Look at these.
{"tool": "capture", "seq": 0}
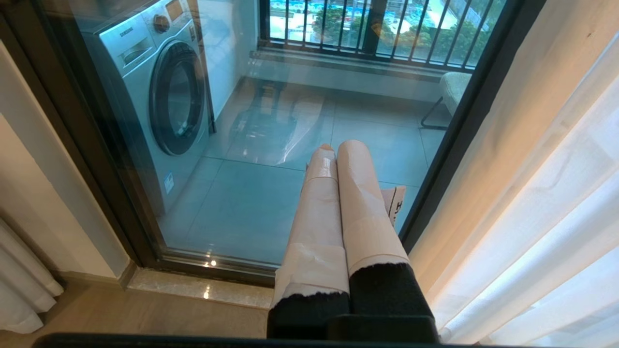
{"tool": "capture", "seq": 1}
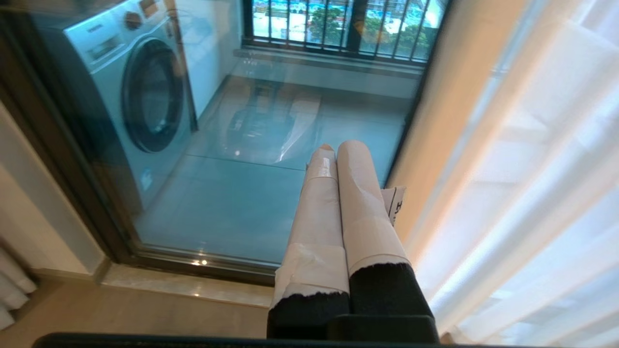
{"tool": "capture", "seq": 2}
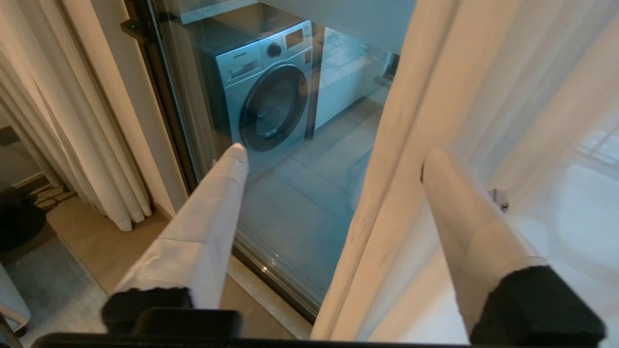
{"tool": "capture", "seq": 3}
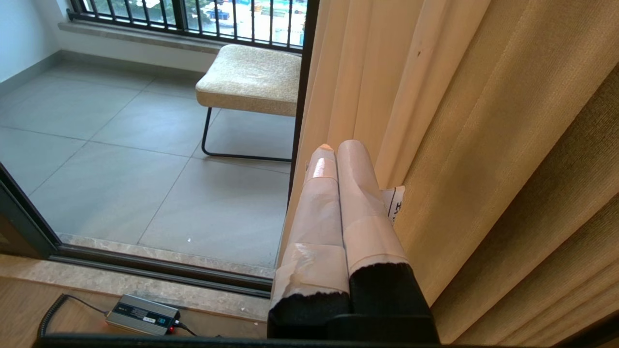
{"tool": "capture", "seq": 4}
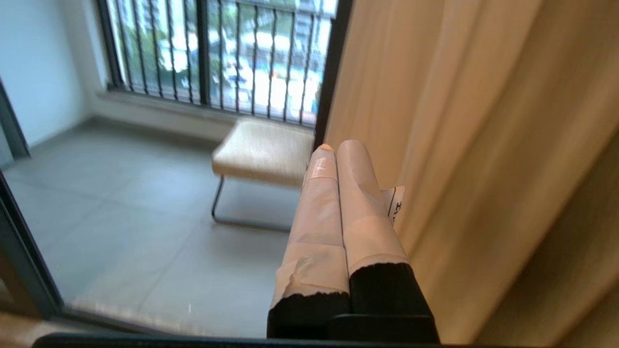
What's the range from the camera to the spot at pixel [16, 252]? 102.4 cm
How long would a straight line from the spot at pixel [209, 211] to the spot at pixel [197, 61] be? 118.3 cm
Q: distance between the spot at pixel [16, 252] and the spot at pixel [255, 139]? 118.7 cm
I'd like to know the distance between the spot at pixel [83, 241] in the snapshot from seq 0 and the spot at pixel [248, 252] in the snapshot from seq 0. 54.1 cm
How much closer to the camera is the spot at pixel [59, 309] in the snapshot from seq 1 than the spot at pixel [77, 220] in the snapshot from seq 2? 44.1 cm
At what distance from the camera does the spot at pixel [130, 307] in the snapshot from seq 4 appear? 134.1 cm
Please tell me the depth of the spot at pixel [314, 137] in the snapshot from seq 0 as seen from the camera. 78.4 cm
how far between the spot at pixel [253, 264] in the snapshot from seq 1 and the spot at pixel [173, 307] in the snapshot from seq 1 32.9 cm
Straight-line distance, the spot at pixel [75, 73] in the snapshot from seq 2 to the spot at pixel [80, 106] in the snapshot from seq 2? 11.6 cm
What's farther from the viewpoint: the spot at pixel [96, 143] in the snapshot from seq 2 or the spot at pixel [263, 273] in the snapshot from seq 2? the spot at pixel [263, 273] in the snapshot from seq 2
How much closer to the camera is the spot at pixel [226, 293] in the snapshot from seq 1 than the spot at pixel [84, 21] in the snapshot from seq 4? 102.3 cm
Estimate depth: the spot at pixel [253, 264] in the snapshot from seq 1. 116.7 cm
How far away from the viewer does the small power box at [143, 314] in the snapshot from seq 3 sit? 107.6 cm
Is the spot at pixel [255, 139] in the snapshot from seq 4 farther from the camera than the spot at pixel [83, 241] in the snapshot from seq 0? yep
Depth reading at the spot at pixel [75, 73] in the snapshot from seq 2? 104.9 cm
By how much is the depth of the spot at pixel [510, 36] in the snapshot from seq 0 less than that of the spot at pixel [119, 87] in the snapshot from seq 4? 195.3 cm
